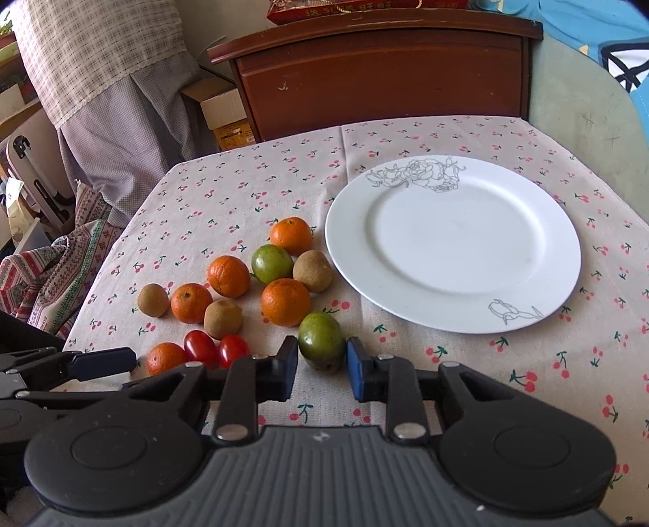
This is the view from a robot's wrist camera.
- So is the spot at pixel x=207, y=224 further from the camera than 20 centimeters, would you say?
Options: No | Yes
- Yes
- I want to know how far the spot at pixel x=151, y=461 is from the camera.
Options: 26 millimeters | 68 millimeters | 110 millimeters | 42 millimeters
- 42 millimeters
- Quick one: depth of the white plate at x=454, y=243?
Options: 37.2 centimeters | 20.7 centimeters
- 20.7 centimeters
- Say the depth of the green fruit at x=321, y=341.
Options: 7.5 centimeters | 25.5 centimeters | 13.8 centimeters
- 13.8 centimeters
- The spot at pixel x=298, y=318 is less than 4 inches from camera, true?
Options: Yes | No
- No
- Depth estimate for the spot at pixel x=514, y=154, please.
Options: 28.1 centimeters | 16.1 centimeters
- 28.1 centimeters
